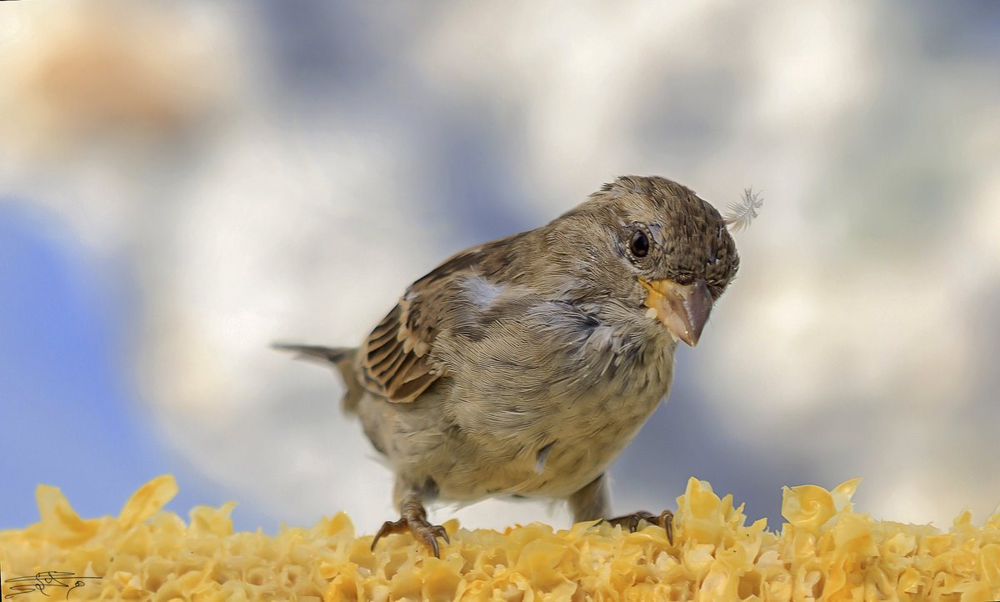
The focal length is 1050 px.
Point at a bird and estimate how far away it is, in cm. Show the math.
Pixel: (538, 352)
Opposite edges: (374, 540), (722, 216)
Size in the image = sqrt((722 - 374)**2 + (540 - 216)**2) = 475 px
Physical size ~ 9.3 cm
Distance = focal length * physical size / size in the image = 1050 * 9.3 / 475 = 20.6 cm
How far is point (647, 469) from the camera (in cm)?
24.0
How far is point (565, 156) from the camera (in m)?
0.226
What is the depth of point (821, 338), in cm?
23.3
